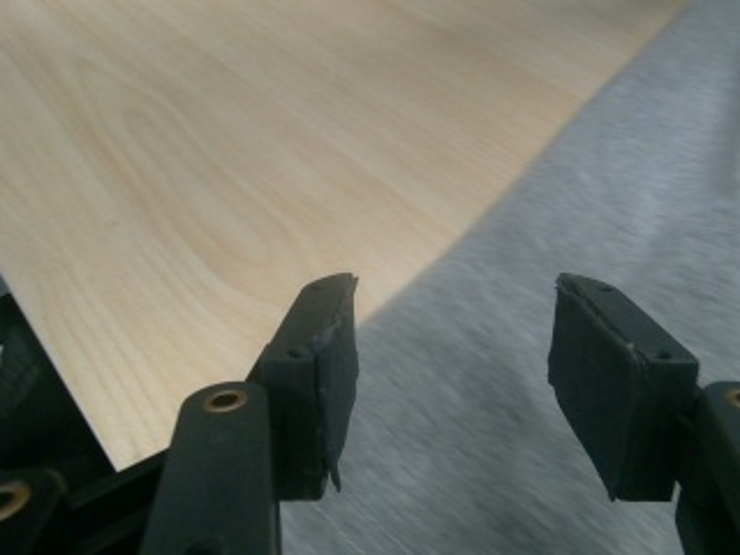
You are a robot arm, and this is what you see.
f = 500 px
What is the distance between the camera and the spot at pixel (142, 426), in inches? Just the number.
=> 5.3
Is the spot at pixel (102, 405) nearer to the camera than the spot at pixel (239, 160), or the other way round?
=> spot at pixel (102, 405)
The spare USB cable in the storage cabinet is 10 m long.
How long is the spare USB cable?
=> The spare USB cable is 10 m long.
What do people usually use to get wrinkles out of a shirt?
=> A clothes iron
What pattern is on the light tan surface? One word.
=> Woodgrain
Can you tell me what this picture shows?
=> Two dark gripper fingers are held open over a pale wood-look surface and a blurry grey area next to it.
Which has the larger distance to the camera, the spot at pixel (417, 505) or the grey cloth near (729, 174)?
=> grey cloth near (729, 174)
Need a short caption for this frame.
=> Open gripper above a tabletop
For this image, is the spot at pixel (375, 121) less than 3 in away from the camera?
=> No
